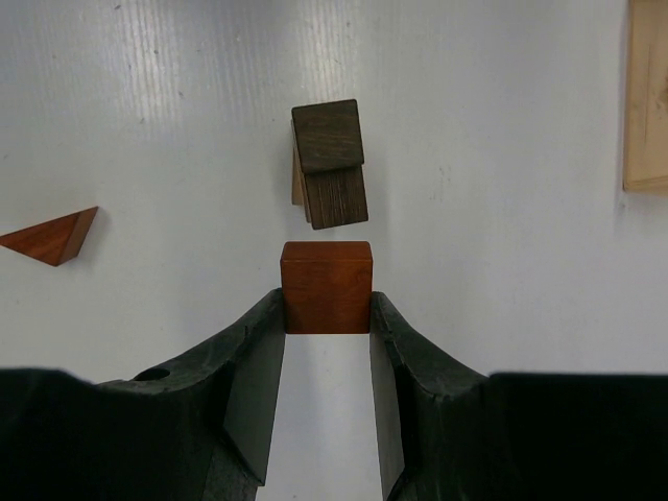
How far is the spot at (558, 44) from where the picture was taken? 0.310 m or so.
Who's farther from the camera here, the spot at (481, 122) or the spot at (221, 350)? The spot at (481, 122), by depth.
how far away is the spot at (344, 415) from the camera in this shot Estimated at 0.359 m.
